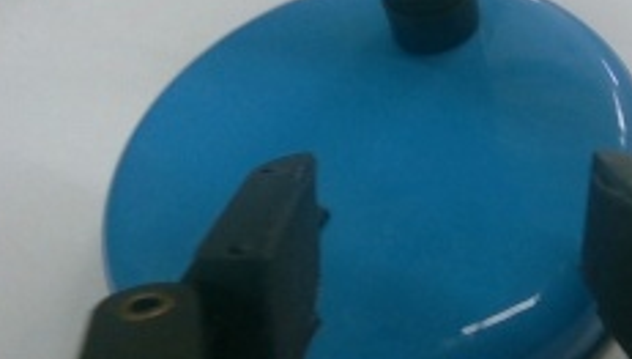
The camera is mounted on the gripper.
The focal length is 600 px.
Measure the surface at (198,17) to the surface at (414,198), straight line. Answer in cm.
My estimate is 15.0cm.
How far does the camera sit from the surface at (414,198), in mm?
It's roughly 130mm from the lens.
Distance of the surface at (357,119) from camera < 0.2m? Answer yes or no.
Yes.
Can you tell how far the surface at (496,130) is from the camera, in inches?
The depth is 5.3in.
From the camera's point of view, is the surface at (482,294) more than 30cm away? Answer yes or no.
No.
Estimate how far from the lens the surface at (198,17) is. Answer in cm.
Looks like 24.6cm.
